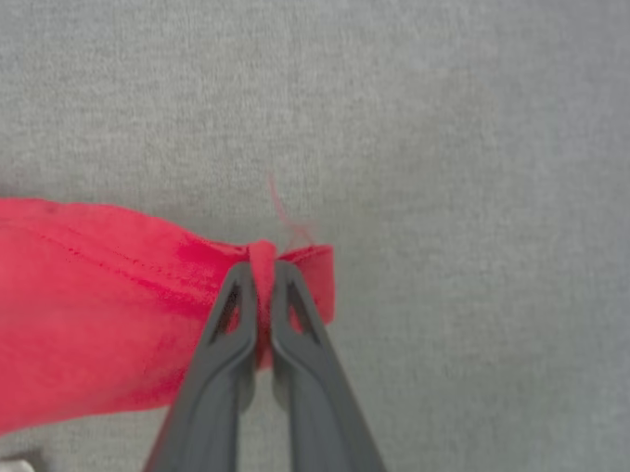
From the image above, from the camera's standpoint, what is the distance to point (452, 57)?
205mm

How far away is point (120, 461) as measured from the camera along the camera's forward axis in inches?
6.35

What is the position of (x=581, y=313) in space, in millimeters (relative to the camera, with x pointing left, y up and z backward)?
(-106, -31, -192)

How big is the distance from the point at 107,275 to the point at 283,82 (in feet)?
0.353

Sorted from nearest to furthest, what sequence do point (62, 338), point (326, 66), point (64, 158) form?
point (62, 338) → point (64, 158) → point (326, 66)

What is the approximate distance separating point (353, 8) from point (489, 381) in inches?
6.56

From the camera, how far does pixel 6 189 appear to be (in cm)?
17.1

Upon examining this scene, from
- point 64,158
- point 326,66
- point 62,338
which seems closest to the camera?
point 62,338

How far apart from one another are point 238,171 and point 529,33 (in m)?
0.143

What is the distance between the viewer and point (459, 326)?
0.184m

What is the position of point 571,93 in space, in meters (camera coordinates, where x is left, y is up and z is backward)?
(-0.110, 0.062, -0.209)

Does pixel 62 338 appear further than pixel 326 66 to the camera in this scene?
No

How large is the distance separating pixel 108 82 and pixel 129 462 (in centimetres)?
15.6

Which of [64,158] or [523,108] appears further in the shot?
[523,108]

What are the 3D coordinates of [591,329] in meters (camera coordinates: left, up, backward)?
(-0.110, -0.038, -0.192)

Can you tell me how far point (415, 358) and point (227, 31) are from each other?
0.519ft

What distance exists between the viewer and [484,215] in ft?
0.634

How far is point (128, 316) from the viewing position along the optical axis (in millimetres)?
157

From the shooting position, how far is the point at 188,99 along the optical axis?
0.187m

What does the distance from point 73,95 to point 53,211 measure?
0.179ft

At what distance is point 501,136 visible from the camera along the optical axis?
0.201 m

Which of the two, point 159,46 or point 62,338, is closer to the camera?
point 62,338

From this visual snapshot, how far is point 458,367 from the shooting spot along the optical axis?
182mm
